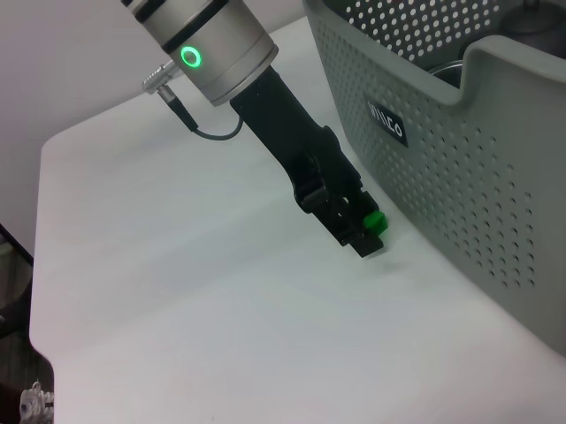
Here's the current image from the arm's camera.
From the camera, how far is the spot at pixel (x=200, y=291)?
43.8 cm
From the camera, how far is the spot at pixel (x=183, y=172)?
57.8 cm
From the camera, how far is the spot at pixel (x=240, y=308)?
41.1 cm
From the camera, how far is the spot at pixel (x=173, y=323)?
42.2 cm
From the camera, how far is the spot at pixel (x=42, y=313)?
48.5 cm
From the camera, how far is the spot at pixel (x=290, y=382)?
34.9 cm
